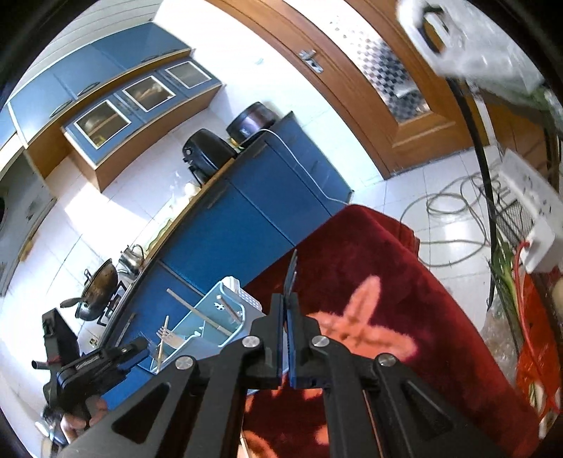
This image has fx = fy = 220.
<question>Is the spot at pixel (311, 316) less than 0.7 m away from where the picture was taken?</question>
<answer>yep</answer>
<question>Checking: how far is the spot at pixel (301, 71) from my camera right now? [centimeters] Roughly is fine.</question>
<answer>The spot at pixel (301, 71) sits about 102 cm away.</answer>
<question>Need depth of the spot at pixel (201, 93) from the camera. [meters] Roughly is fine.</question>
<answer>About 1.13 m from the camera.</answer>
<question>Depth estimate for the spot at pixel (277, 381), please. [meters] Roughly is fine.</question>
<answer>Roughly 0.07 m from the viewpoint.</answer>
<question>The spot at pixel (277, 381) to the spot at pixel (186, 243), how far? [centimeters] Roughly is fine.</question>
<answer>Looks like 80 cm.</answer>
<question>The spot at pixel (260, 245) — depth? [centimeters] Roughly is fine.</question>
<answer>The spot at pixel (260, 245) sits about 99 cm away.</answer>
